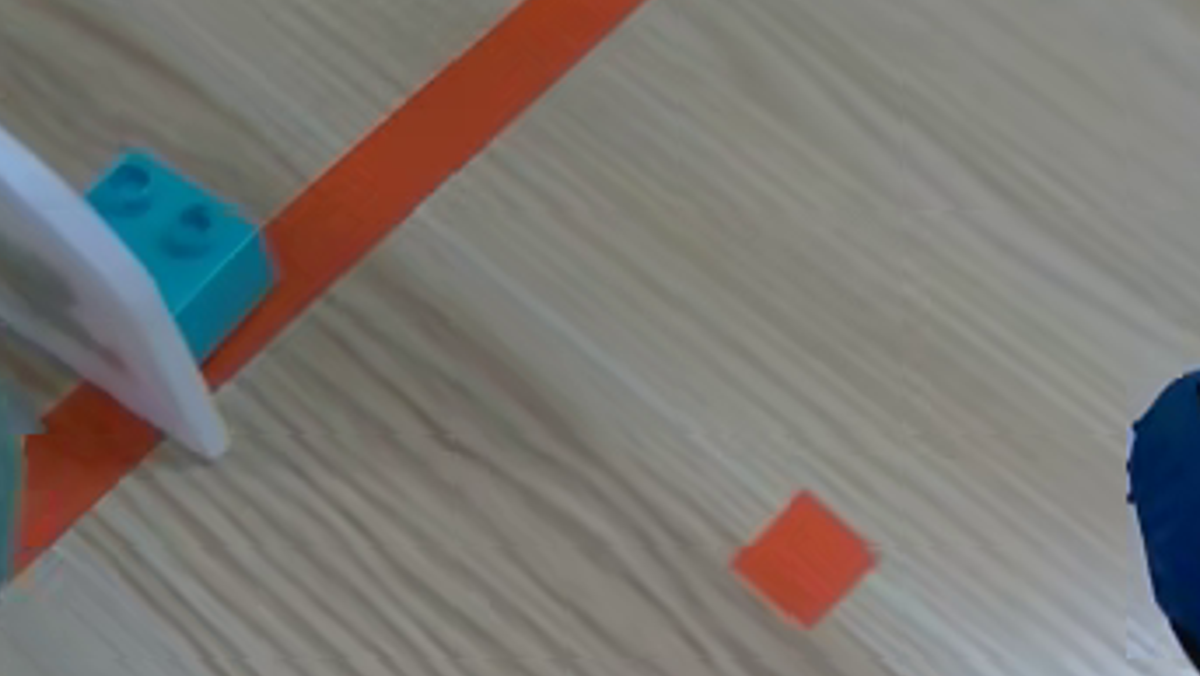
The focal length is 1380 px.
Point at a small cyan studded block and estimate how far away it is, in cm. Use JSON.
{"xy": [208, 257], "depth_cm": 24.8}
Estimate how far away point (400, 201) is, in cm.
27.7
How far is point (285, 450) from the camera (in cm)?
25.6
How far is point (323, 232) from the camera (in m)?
0.273
